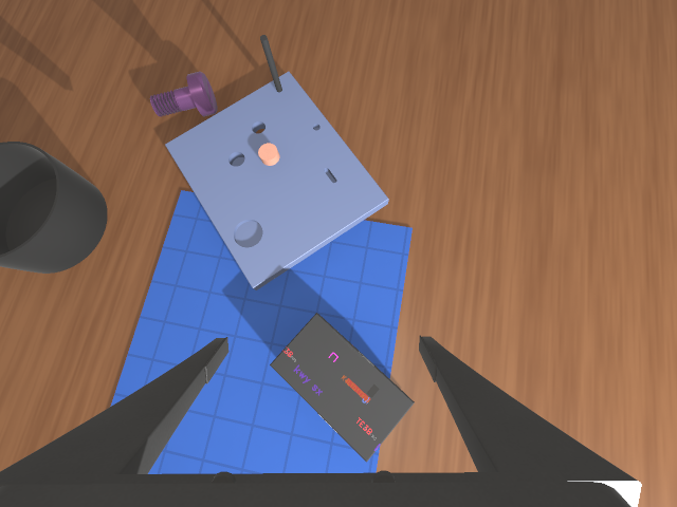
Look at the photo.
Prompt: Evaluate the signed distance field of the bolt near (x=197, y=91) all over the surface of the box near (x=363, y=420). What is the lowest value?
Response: 21.9 cm

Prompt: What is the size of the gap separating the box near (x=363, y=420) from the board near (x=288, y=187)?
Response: 5.0 cm

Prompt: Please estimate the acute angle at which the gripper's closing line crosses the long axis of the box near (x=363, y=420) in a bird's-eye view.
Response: 42 degrees

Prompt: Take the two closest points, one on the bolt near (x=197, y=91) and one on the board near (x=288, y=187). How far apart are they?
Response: 0.4 cm

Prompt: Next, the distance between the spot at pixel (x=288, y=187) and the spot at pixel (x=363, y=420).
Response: 19.7 cm

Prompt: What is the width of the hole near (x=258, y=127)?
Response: 1.3 cm

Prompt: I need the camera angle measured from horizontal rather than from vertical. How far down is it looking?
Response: 75 degrees

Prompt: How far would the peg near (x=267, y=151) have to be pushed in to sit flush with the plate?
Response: 0.9 cm

